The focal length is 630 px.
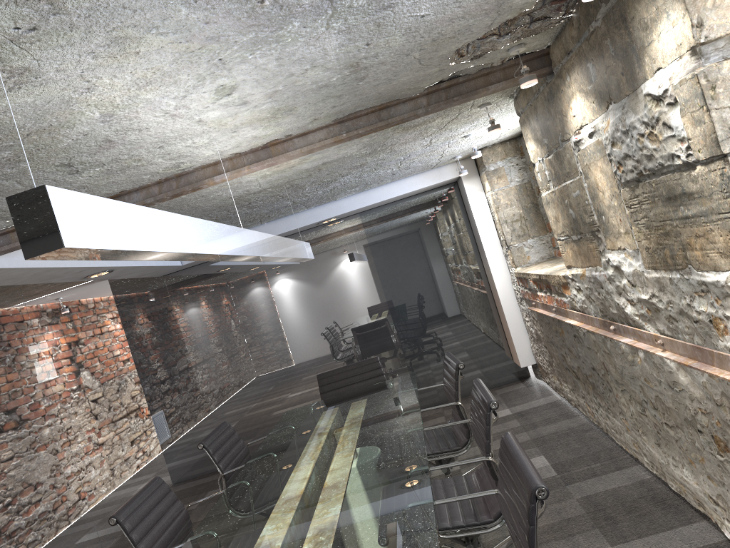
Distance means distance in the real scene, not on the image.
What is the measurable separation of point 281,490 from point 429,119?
7.03 feet

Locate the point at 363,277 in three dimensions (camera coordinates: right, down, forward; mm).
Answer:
(-17, 38, 6184)

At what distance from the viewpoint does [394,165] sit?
485cm

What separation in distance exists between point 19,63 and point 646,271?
224 centimetres

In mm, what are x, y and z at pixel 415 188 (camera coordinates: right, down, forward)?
(456, -772, 5731)

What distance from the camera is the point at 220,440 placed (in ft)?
11.7

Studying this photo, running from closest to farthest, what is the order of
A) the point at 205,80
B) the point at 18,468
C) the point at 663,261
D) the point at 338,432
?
1. the point at 205,80
2. the point at 663,261
3. the point at 338,432
4. the point at 18,468

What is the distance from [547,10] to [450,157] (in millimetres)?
2998

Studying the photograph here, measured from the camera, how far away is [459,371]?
3.32 metres

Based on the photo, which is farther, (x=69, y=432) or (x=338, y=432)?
(x=69, y=432)

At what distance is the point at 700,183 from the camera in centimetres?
187

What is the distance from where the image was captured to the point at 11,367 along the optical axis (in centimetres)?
446

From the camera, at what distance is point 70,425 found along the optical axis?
194 inches

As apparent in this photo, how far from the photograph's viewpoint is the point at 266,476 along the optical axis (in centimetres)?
279

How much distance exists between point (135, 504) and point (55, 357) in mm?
2888

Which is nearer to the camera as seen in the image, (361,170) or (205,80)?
(205,80)

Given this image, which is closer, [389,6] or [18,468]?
[389,6]

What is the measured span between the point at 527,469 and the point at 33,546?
12.6 feet

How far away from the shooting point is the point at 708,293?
204cm

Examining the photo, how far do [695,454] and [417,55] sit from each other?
195cm

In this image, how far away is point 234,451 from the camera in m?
3.63

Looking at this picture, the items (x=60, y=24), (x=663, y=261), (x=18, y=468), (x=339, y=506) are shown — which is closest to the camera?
(x=60, y=24)

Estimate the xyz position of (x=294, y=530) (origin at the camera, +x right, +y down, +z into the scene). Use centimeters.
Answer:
(-23, 83, 204)
